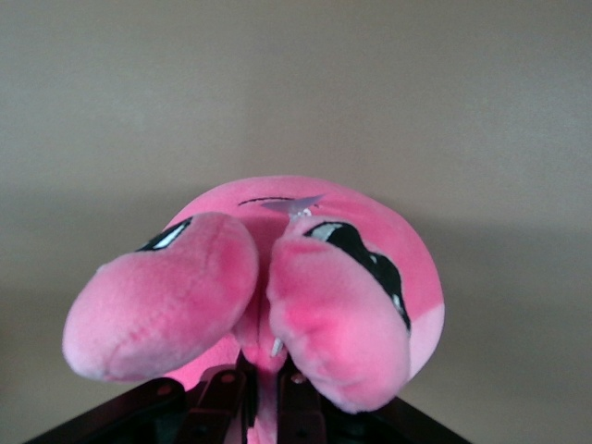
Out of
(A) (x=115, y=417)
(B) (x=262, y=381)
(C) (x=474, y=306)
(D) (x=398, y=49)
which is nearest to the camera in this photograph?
(A) (x=115, y=417)

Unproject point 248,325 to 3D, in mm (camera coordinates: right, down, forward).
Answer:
(-18, 37, 130)

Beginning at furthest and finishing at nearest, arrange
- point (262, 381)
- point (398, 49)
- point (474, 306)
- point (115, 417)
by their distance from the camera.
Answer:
point (474, 306)
point (398, 49)
point (262, 381)
point (115, 417)

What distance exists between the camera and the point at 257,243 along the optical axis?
14.7 centimetres

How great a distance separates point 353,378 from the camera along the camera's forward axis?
90 millimetres

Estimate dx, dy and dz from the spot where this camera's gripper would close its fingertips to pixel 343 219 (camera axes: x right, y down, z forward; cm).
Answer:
(3.4, -6.2, 1.8)

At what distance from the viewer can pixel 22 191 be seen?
0.935 ft

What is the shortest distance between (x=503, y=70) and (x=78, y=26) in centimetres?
31.2

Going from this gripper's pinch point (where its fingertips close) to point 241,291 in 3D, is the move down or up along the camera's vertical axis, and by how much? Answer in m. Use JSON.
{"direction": "up", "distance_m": 0.038}

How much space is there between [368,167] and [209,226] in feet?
0.574

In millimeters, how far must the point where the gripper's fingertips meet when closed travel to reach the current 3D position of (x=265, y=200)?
72

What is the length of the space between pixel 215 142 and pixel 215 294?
19.0 cm

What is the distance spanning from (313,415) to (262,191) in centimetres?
11.7

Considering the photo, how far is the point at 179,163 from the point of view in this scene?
0.902 ft

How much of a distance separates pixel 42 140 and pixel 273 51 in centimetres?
19.3

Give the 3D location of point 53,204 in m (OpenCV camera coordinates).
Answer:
(-0.197, -0.015, 0.285)

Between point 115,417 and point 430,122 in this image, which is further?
point 430,122

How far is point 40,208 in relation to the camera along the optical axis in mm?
286

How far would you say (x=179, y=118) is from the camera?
0.270m

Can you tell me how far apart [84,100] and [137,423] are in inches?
10.16

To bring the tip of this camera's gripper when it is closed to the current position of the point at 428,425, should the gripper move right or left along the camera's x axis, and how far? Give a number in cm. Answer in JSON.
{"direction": "right", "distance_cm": 4.6}

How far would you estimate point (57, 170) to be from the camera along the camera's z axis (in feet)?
0.922

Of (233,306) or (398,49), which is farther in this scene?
(398,49)

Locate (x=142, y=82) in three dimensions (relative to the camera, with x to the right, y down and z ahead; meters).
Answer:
(-0.117, -0.106, 0.267)

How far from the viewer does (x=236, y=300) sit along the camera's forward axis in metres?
0.110

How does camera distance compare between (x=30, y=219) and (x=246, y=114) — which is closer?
(x=246, y=114)

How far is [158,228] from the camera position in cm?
28.4
